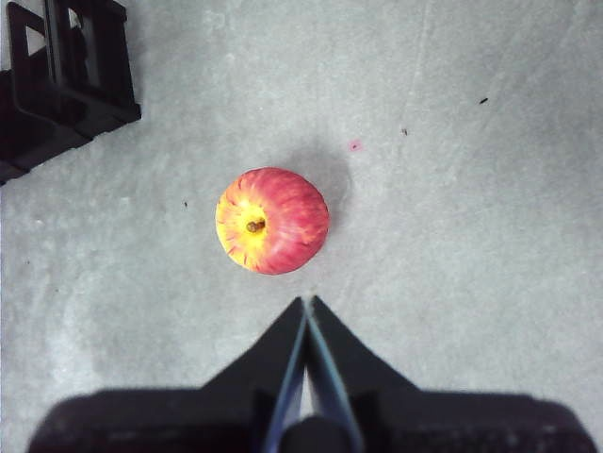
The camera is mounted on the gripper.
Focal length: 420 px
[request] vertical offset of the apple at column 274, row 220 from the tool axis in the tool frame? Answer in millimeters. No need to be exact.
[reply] The gripper's vertical error to the apple at column 274, row 220, expressed in its own frame, is 21 millimeters down.
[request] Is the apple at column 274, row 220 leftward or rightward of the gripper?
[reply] In the photo, the apple at column 274, row 220 is found to the left of the gripper.
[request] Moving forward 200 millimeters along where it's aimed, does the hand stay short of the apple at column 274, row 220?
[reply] No
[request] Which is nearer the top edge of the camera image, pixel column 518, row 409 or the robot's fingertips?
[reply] The robot's fingertips are closer to the top edge than pixel column 518, row 409.
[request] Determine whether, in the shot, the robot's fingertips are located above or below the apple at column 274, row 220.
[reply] The robot's fingertips appear below the apple at column 274, row 220 in the shot.
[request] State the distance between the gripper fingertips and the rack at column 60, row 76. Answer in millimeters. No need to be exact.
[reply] From the end effector fingertips to the rack at column 60, row 76 it is 321 millimeters.
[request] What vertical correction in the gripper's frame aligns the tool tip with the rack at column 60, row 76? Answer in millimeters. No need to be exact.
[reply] The up/down offset of the rack at column 60, row 76 from the tool axis, in the tool frame, is 60 millimeters up.
